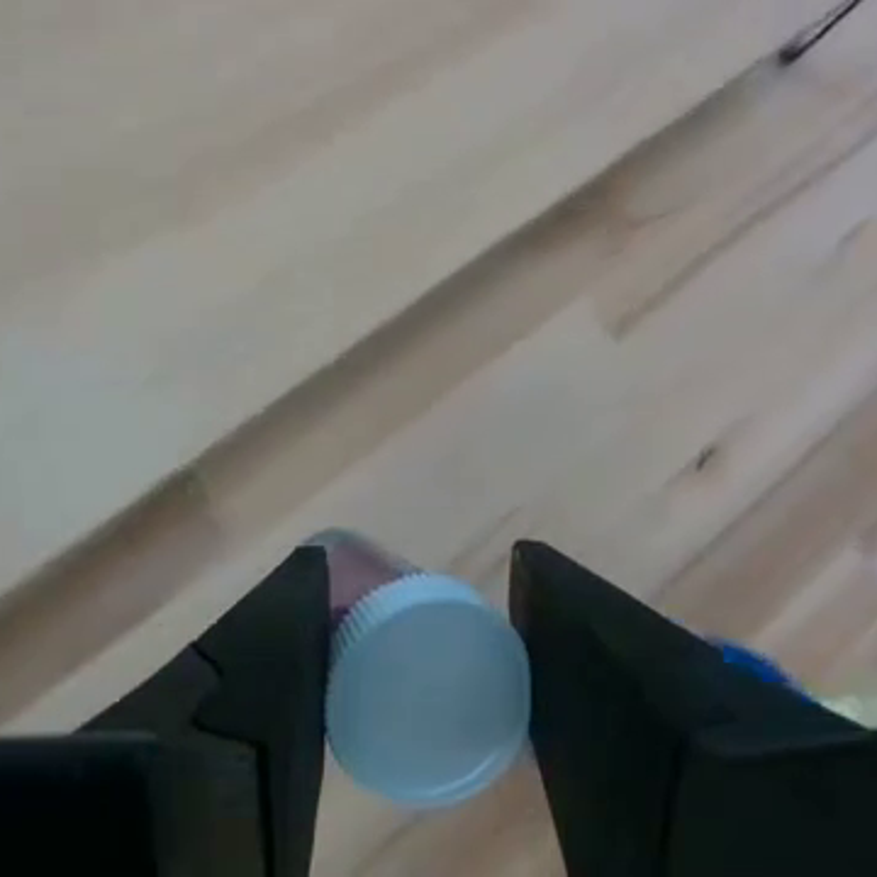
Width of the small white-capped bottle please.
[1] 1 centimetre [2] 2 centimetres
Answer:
[2] 2 centimetres
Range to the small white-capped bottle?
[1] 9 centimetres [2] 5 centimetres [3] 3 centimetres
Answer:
[1] 9 centimetres
